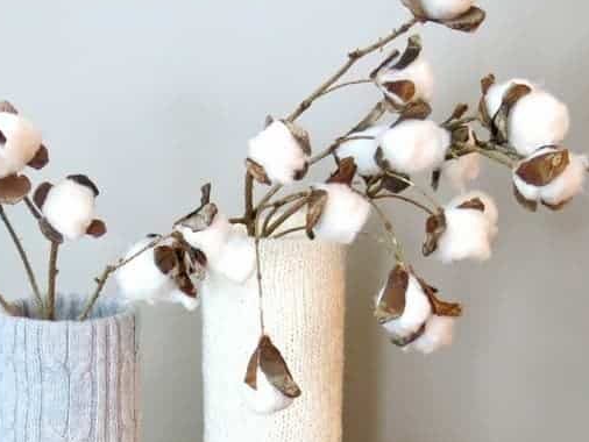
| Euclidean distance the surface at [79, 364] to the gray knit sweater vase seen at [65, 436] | 2.2 inches |
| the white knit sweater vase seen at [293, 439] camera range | 47.7 inches |
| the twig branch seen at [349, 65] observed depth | 45.1 inches |
